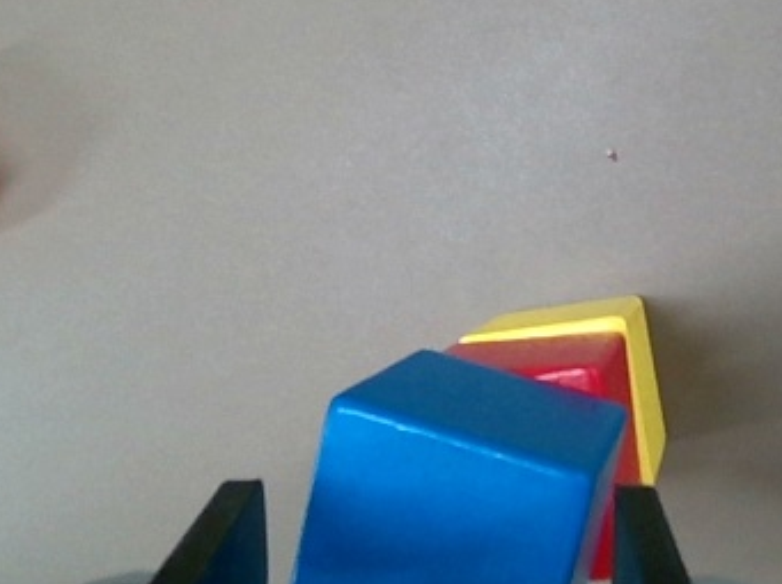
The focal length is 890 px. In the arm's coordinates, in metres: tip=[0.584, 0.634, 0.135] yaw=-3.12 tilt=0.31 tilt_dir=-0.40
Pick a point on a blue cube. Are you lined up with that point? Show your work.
Blue cube: pixel (452, 566)
Spot straight below the gripper: (445, 529)
Offset right in the image ~ 0.007 m
Offset up in the image ~ 0.000 m
Image right, in the arm's axes = (cos(yaw), sin(yaw)) = (cos(-3.12), sin(-3.12)) = (-1.000, -0.022)
Image up, in the arm's axes = (-sin(yaw), cos(yaw)) = (0.022, -1.000)
Move = offset right * image right + offset up * image up = 0.007 * (-1.000, -0.022) + 0.000 * (0.022, -1.000) = (-0.007, 0.000) m
Target = tip + move = (0.584, 0.634) + (-0.007, 0.000) = (0.577, 0.634) m
Distance to move = sqrt((-0.007)**2 + 0.000**2) = 0.007 m
Lined up (within 0.02 m)? 0.007 < 0.02, so yes
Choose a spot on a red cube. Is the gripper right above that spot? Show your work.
Red cube: pixel (560, 379)
Spot straight below the gripper: (445, 529)
Offset right in the image ~ 0.014 m
Offset up in the image ~ 0.023 m
Image right, in the arm's axes = (cos(yaw), sin(yaw)) = (cos(-3.12), sin(-3.12)) = (-1.000, -0.022)
Image up, in the arm's axes = (-sin(yaw), cos(yaw)) = (0.022, -1.000)
Move = offset right * image right + offset up * image up = 0.014 * (-1.000, -0.022) + 0.023 * (0.022, -1.000) = (-0.013, -0.023) m
Target = tip + move = (0.584, 0.634) + (-0.013, -0.023) = (0.571, 0.611) m
Distance to move = sqrt((-0.013)**2 + (-0.023)**2) = 0.026 m
Lined up (within 0.02 m)? 0.026 >= 0.02, so no
